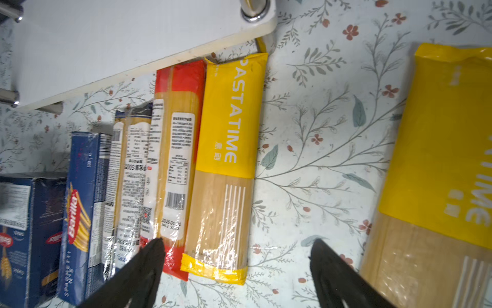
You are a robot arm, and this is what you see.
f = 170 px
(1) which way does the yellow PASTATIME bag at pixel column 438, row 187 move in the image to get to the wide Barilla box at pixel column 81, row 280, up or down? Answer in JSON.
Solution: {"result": "down"}
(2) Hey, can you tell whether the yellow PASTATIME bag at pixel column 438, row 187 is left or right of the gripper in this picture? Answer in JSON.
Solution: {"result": "right"}
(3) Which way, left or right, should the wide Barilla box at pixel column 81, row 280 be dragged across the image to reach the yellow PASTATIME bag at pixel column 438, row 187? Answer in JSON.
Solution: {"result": "right"}
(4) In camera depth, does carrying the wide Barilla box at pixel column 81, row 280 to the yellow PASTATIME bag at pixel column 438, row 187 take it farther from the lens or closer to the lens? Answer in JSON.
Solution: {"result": "closer"}
